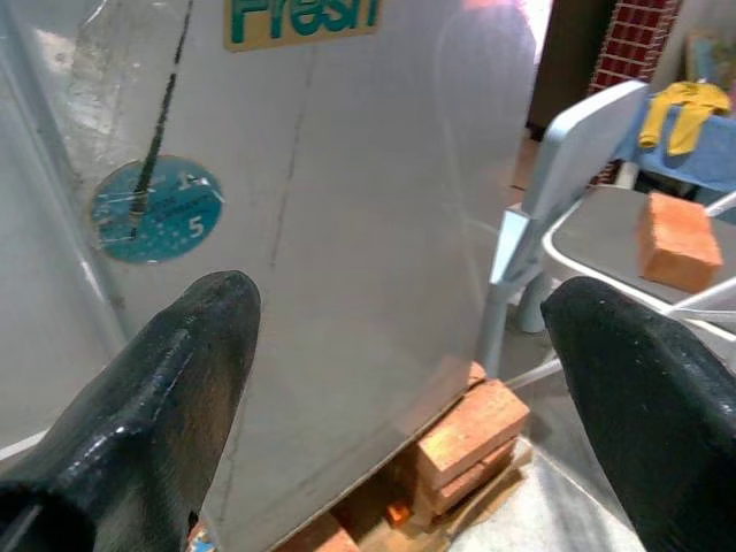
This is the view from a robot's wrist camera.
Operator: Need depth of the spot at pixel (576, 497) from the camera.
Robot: In camera coordinates, the spot at pixel (576, 497) has a depth of 0.852 metres.
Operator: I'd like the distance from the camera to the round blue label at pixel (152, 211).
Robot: The range from the camera to the round blue label at pixel (152, 211) is 0.260 metres.
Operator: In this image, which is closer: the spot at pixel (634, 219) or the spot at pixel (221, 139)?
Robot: Of the spot at pixel (221, 139) and the spot at pixel (634, 219), the one nearer the lens is the spot at pixel (221, 139).
